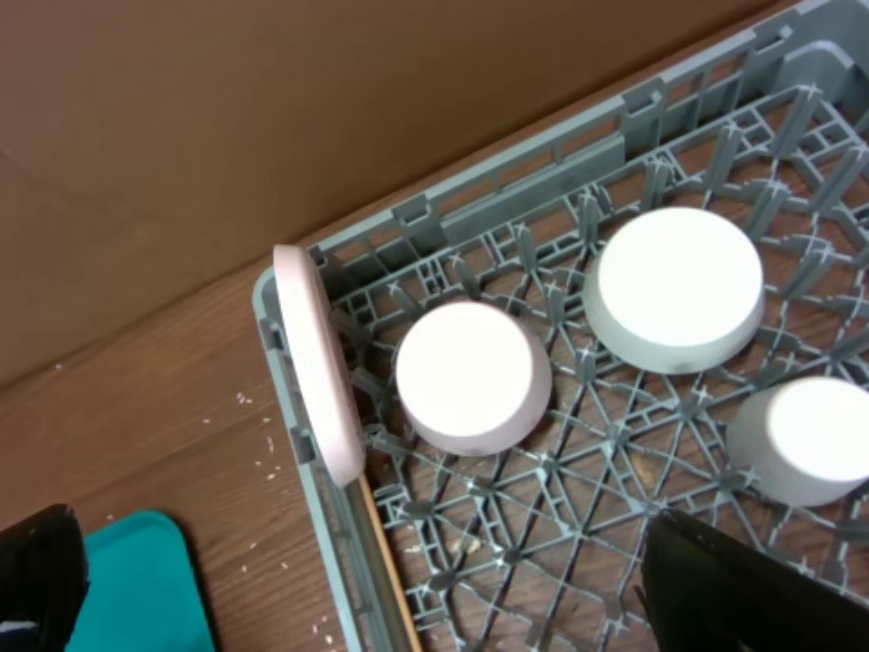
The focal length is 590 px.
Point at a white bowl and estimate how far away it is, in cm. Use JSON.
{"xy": [670, 296], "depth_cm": 38.0}
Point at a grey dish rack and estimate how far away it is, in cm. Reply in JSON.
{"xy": [784, 134], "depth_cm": 44.5}
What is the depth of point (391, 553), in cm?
47.8
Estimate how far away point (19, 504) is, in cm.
64.3
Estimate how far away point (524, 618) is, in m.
0.431
